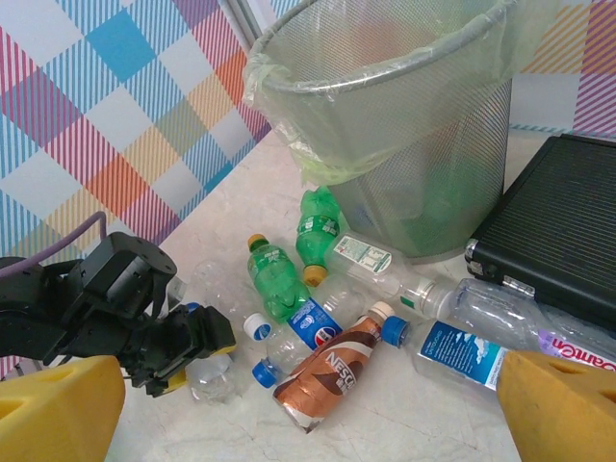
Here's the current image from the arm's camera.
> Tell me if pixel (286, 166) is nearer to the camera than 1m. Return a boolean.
True
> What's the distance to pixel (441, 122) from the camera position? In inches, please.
I'd estimate 12.6in.
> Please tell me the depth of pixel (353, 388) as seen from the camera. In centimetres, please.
The camera is 42.5cm from pixel (353, 388).
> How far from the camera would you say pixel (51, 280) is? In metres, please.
Approximately 0.341m.
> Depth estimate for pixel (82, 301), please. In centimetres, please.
About 32.4cm.
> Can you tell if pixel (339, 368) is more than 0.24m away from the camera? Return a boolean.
True
